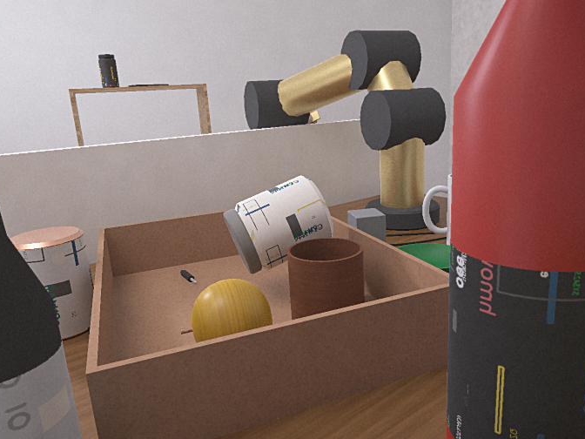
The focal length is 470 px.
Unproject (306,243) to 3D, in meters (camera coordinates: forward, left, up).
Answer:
(0.529, -0.017, -0.027)

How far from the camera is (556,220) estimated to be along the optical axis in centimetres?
19.9

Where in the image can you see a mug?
(326,276)

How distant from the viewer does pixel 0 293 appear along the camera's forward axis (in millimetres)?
224

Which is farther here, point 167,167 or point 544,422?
point 167,167

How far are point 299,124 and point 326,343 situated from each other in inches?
27.58

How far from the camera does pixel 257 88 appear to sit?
3.085 ft

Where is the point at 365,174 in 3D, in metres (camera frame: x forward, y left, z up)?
(1.105, -0.173, 0.107)

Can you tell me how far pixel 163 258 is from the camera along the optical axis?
27.54 inches

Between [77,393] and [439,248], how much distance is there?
476mm

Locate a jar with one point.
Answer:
(278, 222)

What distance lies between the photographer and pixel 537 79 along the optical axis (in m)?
0.191

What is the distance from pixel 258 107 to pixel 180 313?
51.4 centimetres

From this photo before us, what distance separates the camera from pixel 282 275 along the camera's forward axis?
2.099 feet

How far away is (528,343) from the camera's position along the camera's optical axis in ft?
0.711

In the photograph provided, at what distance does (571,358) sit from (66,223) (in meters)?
0.716

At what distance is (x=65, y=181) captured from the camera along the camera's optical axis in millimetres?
730
